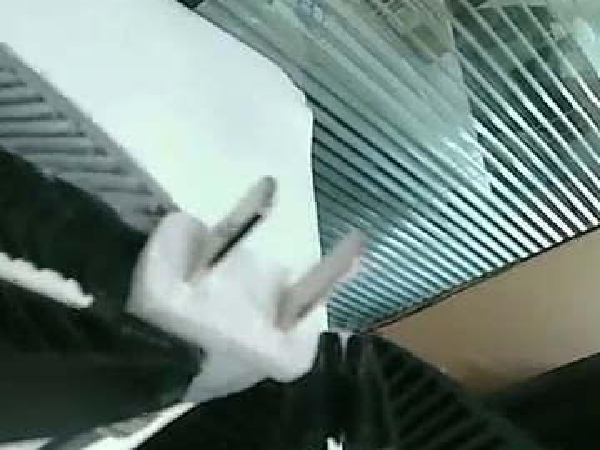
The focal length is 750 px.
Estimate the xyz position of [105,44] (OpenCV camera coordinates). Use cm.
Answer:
(-16.0, -15.0, 64.0)

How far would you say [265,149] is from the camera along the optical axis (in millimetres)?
773

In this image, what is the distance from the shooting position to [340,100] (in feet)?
3.18

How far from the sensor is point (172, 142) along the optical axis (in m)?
0.66

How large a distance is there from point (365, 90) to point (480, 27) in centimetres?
16.2

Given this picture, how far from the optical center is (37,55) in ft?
1.87

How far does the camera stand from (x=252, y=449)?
0.323ft

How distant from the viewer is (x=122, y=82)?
2.085 feet

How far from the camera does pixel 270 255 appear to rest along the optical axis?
0.70 m

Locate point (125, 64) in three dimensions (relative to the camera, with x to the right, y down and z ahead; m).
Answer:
(-0.146, -0.136, 0.649)

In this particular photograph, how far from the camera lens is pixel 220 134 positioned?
0.72 metres

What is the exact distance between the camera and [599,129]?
106.8 centimetres

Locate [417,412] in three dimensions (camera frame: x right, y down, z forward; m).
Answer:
(0.016, 0.026, 0.105)
